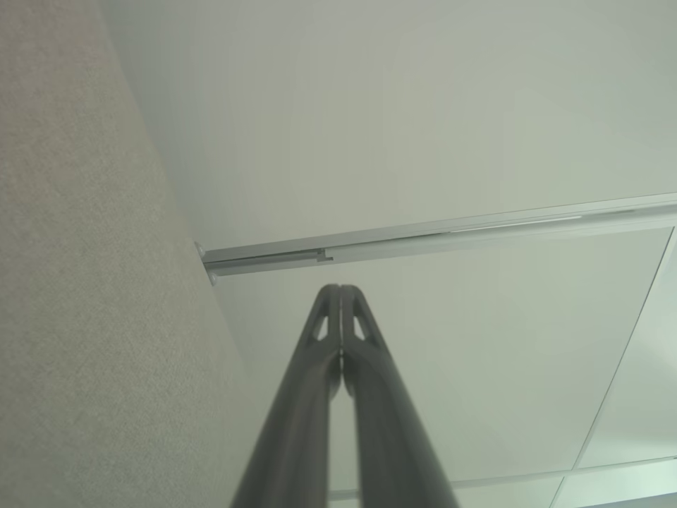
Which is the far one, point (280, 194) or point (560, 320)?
point (560, 320)
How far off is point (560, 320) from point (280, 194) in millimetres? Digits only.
761
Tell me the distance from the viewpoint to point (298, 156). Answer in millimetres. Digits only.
633
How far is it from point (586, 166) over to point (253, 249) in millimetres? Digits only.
691
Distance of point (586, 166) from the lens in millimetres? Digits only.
677
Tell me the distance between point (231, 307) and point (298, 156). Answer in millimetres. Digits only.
380
